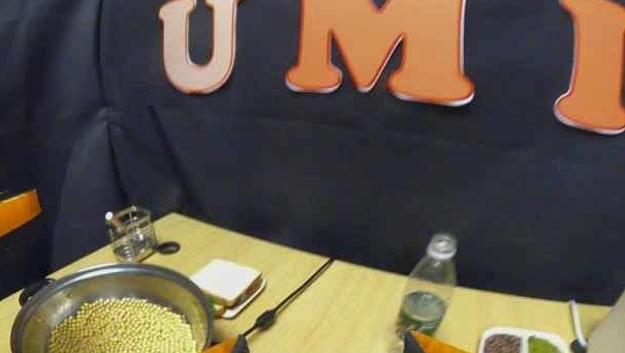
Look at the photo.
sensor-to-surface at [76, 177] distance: 0.833 m.
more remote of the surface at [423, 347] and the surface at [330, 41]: The surface at [330, 41].
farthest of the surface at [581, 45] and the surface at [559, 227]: The surface at [559, 227].
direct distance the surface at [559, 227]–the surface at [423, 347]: 0.569 m.
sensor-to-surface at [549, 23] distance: 0.401 m.
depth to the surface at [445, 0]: 0.462 m.
